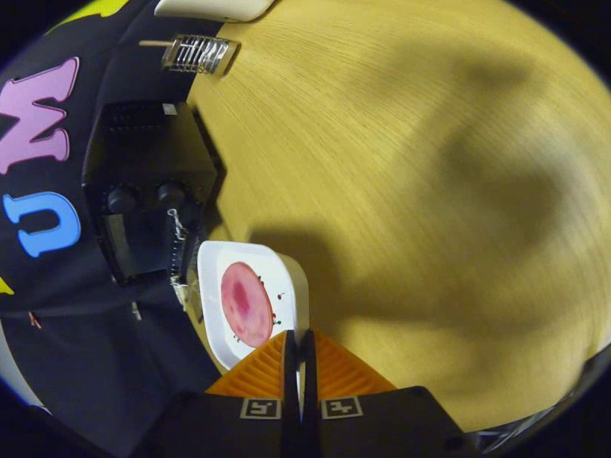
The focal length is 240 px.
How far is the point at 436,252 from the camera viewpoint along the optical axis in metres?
0.126

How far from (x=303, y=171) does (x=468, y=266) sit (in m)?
0.142

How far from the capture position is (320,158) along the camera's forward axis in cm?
17.2

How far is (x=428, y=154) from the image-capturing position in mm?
118

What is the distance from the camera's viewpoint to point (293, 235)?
0.207 metres

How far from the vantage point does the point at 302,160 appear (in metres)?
0.184

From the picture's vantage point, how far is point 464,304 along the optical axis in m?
0.115

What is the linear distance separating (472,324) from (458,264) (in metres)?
0.048

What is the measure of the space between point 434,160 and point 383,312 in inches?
4.79

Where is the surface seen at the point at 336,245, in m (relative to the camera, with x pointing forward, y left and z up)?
(0.176, -0.023, -0.014)

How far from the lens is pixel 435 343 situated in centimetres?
12.9

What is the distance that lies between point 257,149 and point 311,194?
88mm

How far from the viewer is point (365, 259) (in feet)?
0.530

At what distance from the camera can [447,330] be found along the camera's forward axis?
122mm

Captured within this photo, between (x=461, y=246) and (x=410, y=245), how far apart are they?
33 mm

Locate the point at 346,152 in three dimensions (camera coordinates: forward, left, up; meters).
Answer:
(0.156, -0.028, 0.060)

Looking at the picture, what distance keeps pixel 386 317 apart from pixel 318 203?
4.32 inches

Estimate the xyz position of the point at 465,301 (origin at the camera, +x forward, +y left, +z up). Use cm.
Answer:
(11.4, -9.7, -5.0)
